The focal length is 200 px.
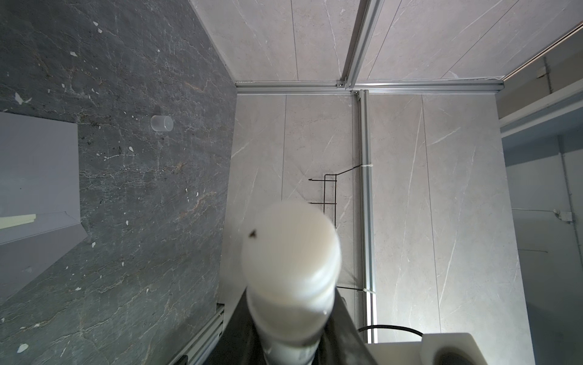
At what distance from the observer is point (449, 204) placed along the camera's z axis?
2.202ft

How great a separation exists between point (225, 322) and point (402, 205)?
69.3cm

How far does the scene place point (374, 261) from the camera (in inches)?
25.04

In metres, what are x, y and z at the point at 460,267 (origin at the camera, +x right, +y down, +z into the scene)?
(0.527, 0.275, 0.633)

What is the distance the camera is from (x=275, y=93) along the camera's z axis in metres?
0.79

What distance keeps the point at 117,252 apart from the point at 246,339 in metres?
0.33

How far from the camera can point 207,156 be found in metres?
0.55

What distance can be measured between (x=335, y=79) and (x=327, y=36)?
0.19 meters

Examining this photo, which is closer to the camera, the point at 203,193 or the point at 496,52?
the point at 203,193

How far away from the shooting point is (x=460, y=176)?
68.5 cm

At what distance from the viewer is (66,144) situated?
0.23 metres

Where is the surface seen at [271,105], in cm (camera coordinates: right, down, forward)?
(-7.9, -24.8, 79.7)

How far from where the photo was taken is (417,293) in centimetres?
63.1

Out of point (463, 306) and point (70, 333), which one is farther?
point (463, 306)

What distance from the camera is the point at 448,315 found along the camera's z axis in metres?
0.61

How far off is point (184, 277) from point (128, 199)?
23.3cm

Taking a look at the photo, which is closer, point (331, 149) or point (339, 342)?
point (339, 342)

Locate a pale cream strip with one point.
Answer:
[17, 220]
